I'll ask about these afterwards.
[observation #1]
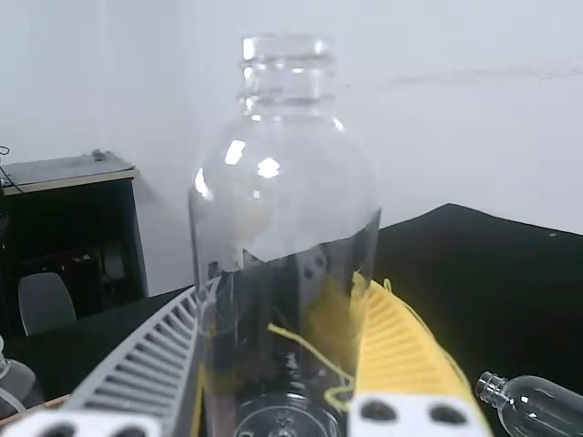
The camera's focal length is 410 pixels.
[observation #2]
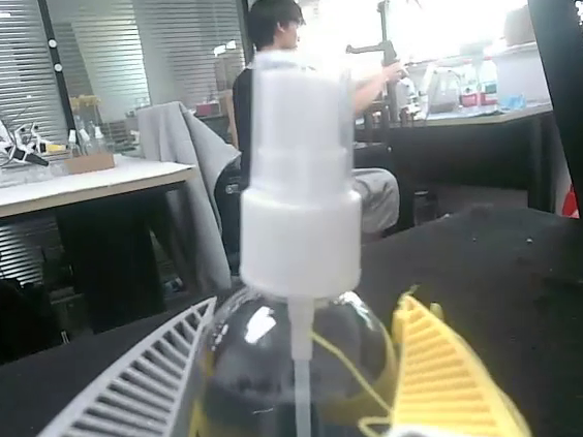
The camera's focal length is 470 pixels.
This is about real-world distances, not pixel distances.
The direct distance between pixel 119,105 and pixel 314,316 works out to two hundred seventy-five centimetres.
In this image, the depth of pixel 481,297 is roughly twenty-eight centimetres.
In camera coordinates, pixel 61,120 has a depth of two hundred forty-three centimetres.
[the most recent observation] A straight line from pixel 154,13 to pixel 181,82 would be forty centimetres long.
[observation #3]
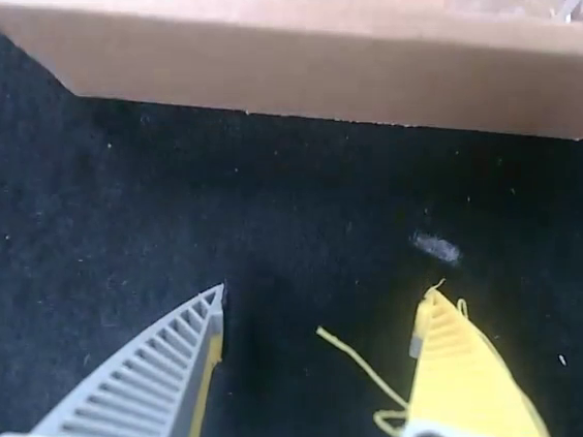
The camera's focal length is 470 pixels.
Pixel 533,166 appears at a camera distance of fifteen centimetres.
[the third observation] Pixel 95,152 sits fifteen centimetres from the camera.
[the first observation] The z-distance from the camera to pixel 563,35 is thirty-four centimetres.
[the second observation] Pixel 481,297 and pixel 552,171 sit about one hundred sixty-seven centimetres from each other.
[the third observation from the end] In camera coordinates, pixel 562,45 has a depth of thirty-five centimetres.
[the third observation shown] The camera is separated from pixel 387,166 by fifteen centimetres.
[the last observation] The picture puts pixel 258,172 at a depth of fifteen centimetres.
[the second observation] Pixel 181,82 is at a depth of two hundred eighty-one centimetres.
